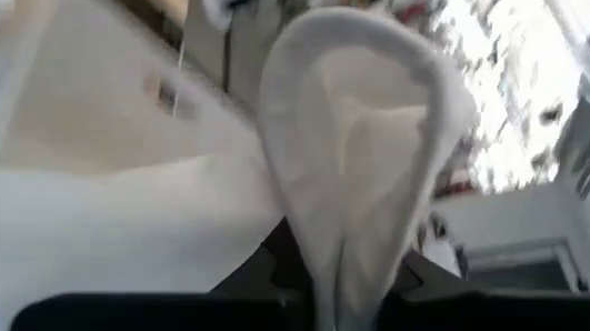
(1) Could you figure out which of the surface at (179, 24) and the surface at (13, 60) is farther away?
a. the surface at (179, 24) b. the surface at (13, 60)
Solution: a
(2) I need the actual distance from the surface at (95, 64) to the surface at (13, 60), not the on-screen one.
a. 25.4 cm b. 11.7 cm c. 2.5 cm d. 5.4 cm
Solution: b
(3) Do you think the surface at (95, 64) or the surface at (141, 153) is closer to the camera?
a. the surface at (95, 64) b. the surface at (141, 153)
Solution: a
